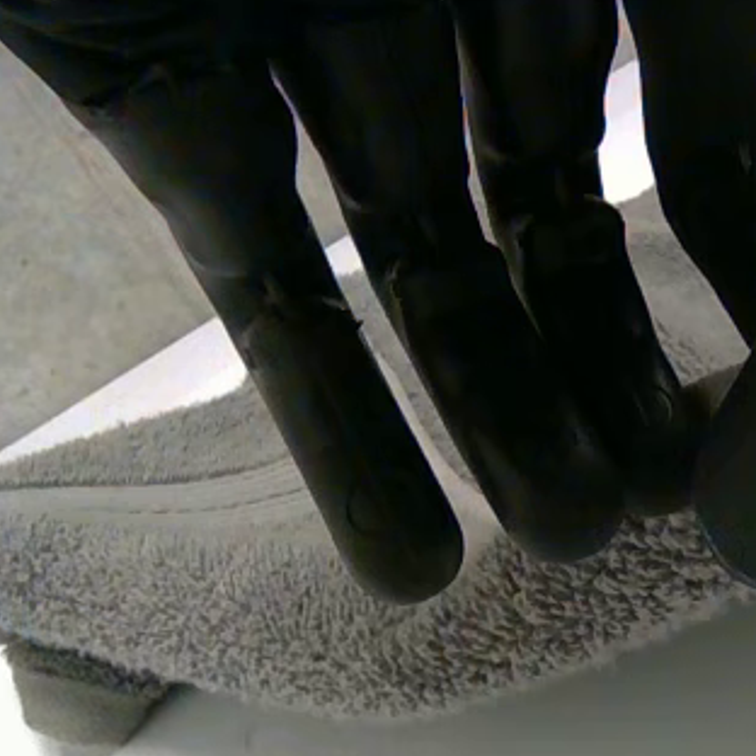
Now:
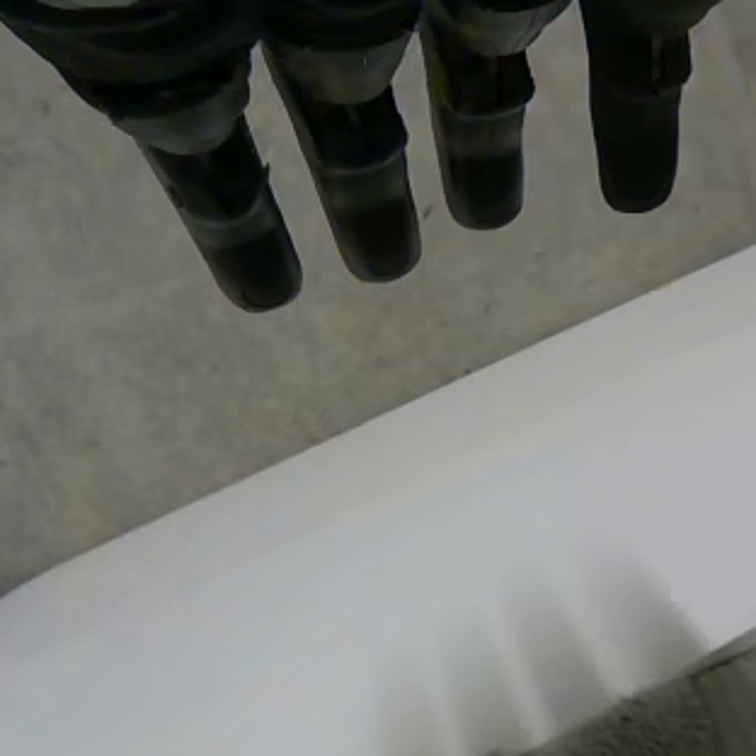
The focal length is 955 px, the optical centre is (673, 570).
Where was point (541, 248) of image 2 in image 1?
out of view
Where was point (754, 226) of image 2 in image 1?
[191, 311]
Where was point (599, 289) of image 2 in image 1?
[39, 398]
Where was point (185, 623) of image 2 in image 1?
out of view
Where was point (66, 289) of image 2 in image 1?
out of view
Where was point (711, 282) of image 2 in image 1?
[149, 374]
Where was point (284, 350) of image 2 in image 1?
out of view
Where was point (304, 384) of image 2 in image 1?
out of view
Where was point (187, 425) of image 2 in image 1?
out of view
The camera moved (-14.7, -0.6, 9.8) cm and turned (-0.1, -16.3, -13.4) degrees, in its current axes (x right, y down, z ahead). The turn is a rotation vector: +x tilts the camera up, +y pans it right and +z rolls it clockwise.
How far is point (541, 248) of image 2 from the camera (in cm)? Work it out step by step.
In image 1: out of view, so can't triangulate
Estimated depth ~ 60.4 cm
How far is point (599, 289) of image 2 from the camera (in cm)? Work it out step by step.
In image 1: (39, 398)
Lens distortion: too large to triangulate
Estimated depth ~ 62.6 cm
